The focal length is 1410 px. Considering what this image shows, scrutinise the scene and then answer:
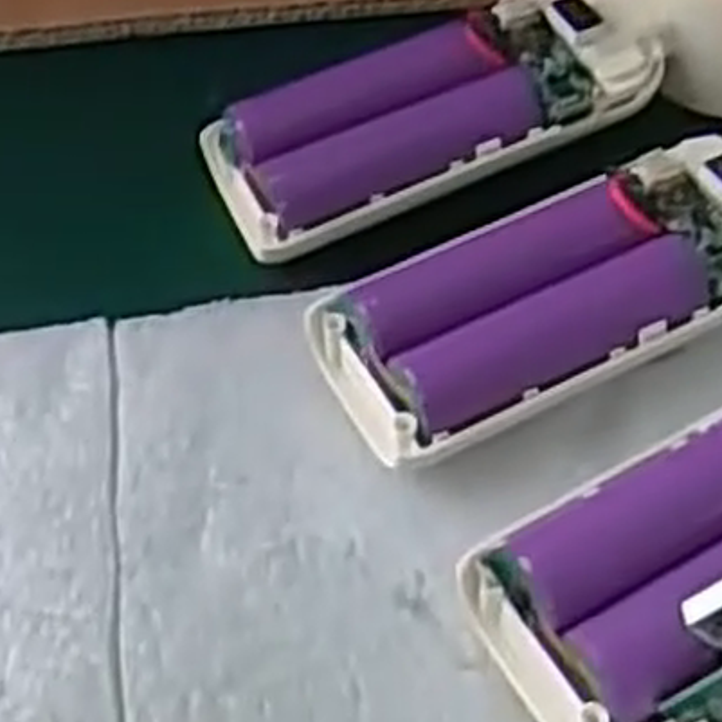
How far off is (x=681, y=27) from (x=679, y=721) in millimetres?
166

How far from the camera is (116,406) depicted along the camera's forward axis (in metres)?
0.289

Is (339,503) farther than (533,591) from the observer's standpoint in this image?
Yes

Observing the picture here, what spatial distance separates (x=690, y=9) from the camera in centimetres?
32.2

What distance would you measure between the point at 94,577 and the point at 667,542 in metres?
0.104

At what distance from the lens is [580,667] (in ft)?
0.790

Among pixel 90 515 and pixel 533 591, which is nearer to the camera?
pixel 533 591

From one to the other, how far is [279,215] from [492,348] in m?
0.065

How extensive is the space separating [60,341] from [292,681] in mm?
92

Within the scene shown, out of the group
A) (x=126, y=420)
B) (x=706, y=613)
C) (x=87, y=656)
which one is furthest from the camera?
(x=126, y=420)

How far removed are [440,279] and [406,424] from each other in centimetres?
3.0

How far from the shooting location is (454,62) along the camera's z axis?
0.323m

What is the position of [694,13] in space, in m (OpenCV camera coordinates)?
(0.077, -0.081, 0.323)

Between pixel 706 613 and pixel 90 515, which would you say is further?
pixel 90 515

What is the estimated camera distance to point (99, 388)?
0.957 feet

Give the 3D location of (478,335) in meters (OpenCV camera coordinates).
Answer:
(0.023, -0.005, 0.276)

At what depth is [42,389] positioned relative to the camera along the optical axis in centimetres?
29.3

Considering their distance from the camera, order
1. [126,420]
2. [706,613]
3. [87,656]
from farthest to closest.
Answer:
[126,420]
[87,656]
[706,613]

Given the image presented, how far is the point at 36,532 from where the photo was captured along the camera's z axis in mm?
273

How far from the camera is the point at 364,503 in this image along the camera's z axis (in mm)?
277

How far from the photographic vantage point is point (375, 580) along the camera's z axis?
0.882 feet

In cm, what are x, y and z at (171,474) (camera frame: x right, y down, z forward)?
(-3.7, 2.2, 28.0)

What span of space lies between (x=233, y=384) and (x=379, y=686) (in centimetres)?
7.1
